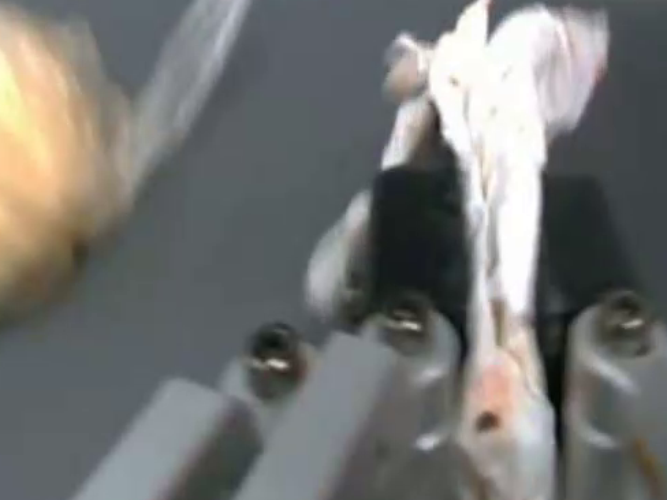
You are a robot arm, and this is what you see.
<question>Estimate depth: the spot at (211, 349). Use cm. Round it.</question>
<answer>Around 20 cm.</answer>
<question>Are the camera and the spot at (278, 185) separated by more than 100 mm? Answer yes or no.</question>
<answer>yes</answer>
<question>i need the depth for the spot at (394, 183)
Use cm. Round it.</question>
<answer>Roughly 12 cm.</answer>
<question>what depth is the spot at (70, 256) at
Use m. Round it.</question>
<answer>Looks like 0.22 m.</answer>
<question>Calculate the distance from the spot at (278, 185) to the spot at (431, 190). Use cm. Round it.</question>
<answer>It's about 13 cm.</answer>
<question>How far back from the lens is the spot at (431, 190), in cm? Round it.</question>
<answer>That's 12 cm.</answer>
